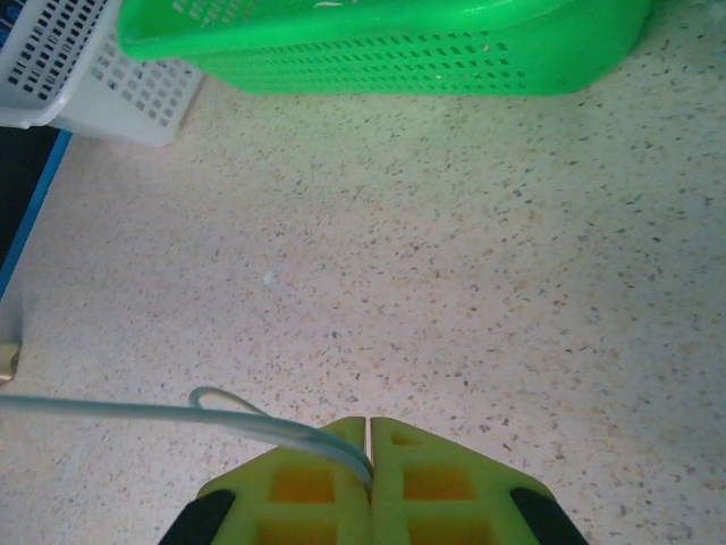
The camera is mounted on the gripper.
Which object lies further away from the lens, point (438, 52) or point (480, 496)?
point (438, 52)
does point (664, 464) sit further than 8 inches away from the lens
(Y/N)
N
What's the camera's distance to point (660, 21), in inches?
approx. 8.1 inches
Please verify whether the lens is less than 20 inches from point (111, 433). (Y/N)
Y
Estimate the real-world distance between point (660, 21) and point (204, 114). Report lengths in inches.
approx. 14.0 inches
